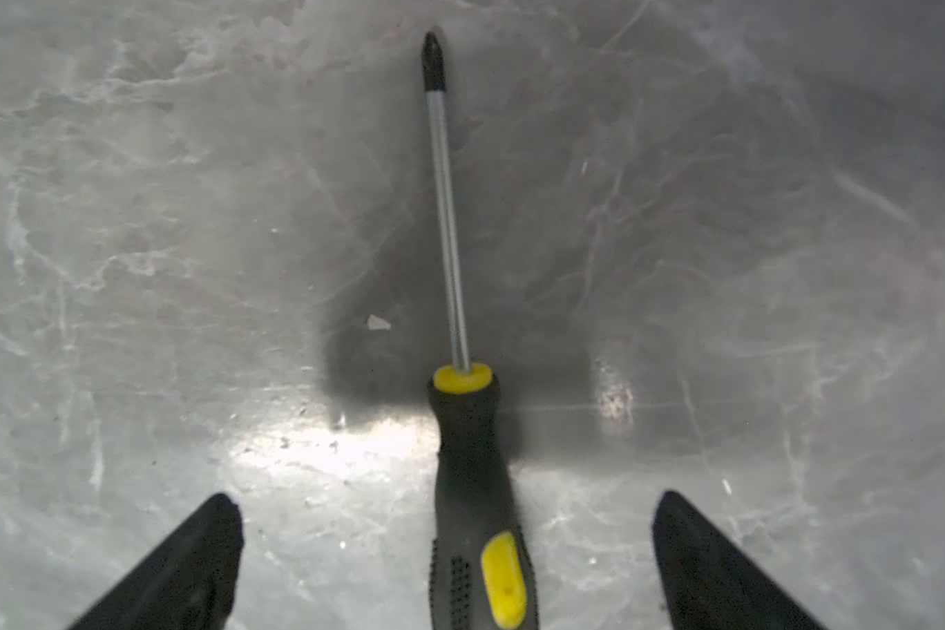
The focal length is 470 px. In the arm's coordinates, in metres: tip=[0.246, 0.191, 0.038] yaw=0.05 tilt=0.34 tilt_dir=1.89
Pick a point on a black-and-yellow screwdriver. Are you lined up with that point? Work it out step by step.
Black-and-yellow screwdriver: at (483, 579)
Going straight down, the gripper lands at: (435, 470)
Offset right in the picture ≈ 0.011 m
Offset up in the picture ≈ -0.019 m
Picture right, in the arm's axes = (cos(yaw), sin(yaw)) = (cos(0.05), sin(0.05)) = (0.999, 0.050)
Picture up, in the arm's axes = (-sin(yaw), cos(yaw)) = (-0.050, 0.999)
Move = offset right · picture right + offset up · picture up = 0.011 · (0.999, 0.050) + (-0.019) · (-0.050, 0.999) = (0.012, -0.018) m
New position = tip + move = (0.246, 0.191) + (0.012, -0.018) = (0.258, 0.173) m
Distance to move = √(0.012² + (-0.018)²) = 0.022 m
Lined up (within 0.02 m)? 0.022 ≥ 0.02, so no
